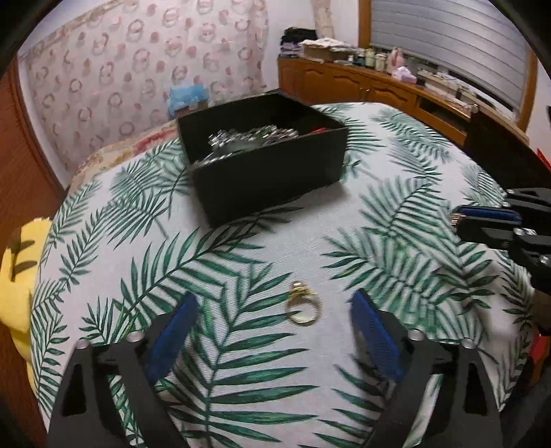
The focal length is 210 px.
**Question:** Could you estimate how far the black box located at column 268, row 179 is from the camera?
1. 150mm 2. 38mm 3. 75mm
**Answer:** 1.

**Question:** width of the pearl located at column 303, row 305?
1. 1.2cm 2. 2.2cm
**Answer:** 2.

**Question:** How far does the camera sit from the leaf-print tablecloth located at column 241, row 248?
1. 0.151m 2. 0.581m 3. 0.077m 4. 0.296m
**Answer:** 1.

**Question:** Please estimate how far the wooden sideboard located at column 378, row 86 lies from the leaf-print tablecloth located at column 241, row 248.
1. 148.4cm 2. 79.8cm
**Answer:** 1.

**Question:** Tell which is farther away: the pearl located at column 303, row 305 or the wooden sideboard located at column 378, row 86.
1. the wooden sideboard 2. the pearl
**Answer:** 1.

